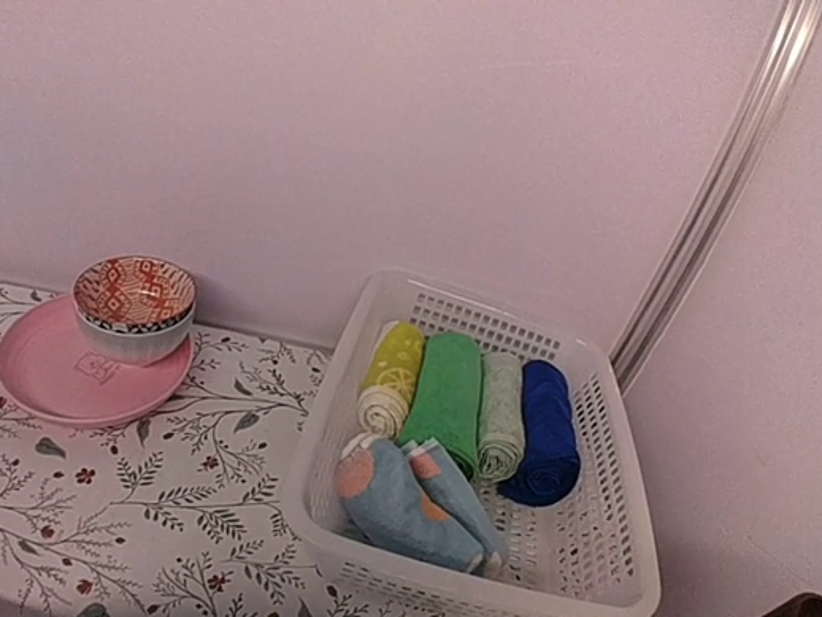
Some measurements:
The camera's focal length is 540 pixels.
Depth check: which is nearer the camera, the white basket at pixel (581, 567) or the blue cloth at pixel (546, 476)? white basket
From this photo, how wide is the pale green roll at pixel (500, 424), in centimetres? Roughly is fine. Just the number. 4
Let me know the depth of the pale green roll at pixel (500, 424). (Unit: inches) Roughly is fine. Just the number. 19
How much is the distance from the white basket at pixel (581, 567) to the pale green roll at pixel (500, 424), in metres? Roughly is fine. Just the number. 0.14
